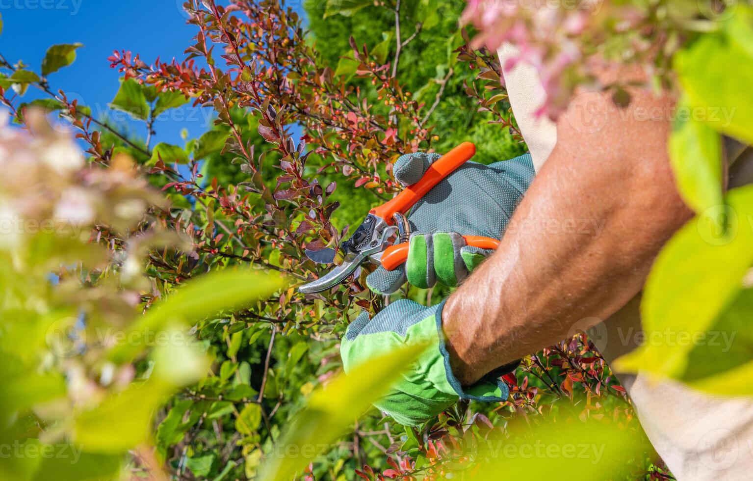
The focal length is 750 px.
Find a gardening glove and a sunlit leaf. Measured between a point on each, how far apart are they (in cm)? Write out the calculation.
Gardening glove: pixel (425, 372), depth ~ 60.0 cm
Sunlit leaf: pixel (202, 302), depth ~ 28.2 cm
Gap across the image ~ 13.3 cm
Depth gap = 60.0 - 28.2 = 31.8 cm
Distance = sqrt(gap across the image**2 + depth gap**2) = sqrt(13.3**2 + 31.8**2) = 34.5 cm
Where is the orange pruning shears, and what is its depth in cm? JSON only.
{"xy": [395, 226], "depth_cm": 75.8}
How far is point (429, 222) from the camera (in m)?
0.75
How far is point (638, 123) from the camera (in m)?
0.43
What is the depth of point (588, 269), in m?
0.47
